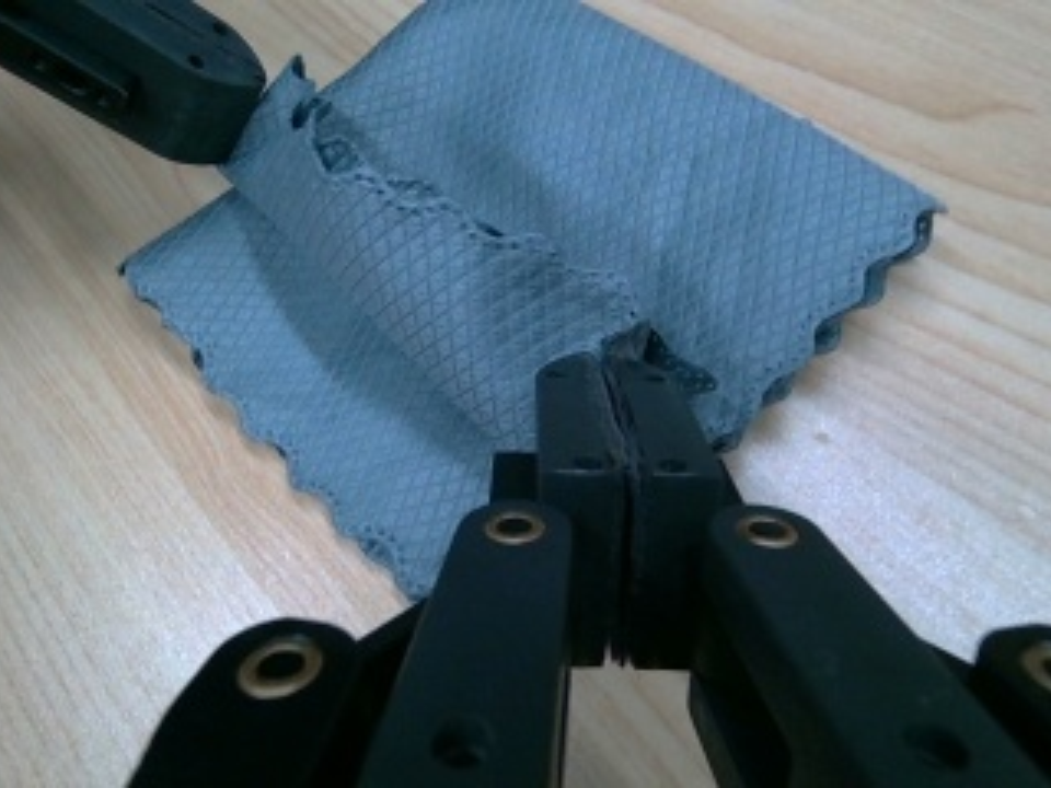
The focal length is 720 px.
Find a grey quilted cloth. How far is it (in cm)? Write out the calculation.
Location: (530, 201)
Edges: (294, 472), (698, 68)
Span in the image = √((698 − 294)² + (472 − 68)²) = 571 px
Physical span ≈ 10.7 cm
Depth = focal length × physical span / span in the image = 720 × 10.7 / 571 = 13.5 cm
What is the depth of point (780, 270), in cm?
12.3
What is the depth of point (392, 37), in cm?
15.2
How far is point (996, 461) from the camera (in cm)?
11.6
